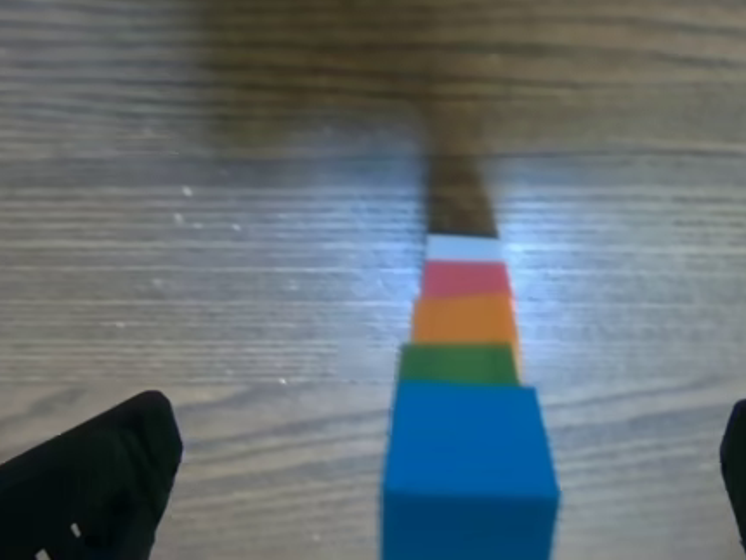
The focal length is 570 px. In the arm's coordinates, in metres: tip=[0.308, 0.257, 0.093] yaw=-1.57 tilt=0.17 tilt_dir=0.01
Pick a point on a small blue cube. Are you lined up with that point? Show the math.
Small blue cube: at (474, 423)
Spot straight below the gripper: (449, 403)
Offset right in the image: about 0.004 m
Offset up in the image: about 0.000 m
Image right, in the arm's axes = (cos(yaw), sin(yaw)) = (cos(-1.57), sin(-1.57)) = (0.001, -1.000)
Image up, in the arm's axes = (-sin(yaw), cos(yaw)) = (1.000, 0.001)
Move = offset right * image right + offset up * image up = 0.004 * (0.001, -1.000) + 0.000 * (1.000, 0.001) = (0.000, -0.004) m
Goal = tip + move = (0.308, 0.257) + (0.000, -0.004) = (0.308, 0.253) m
Length of the move = sqrt(0.000^2 + (-0.004)^2) = 0.004 m
Lined up (within 0.02 m)? 0.004 < 0.02, so yes
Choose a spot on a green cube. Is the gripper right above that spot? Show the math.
Green cube: at (474, 363)
Spot straight below the gripper: (449, 403)
Offset right in the image: about 0.005 m
Offset up in the image: about 0.001 m
Image right, in the arm's axes = (cos(yaw), sin(yaw)) = (cos(-1.57), sin(-1.57)) = (0.001, -1.000)
Image up, in the arm's axes = (-sin(yaw), cos(yaw)) = (1.000, 0.001)
Move = offset right * image right + offset up * image up = 0.005 * (0.001, -1.000) + 0.001 * (1.000, 0.001) = (0.001, -0.005) m
Goal = tip + move = (0.308, 0.257) + (0.001, -0.005) = (0.309, 0.252) m
Length of the move = sqrt(0.001^2 + (-0.005)^2) = 0.005 m
Lined up (within 0.02 m)? 0.005 < 0.02, so yes
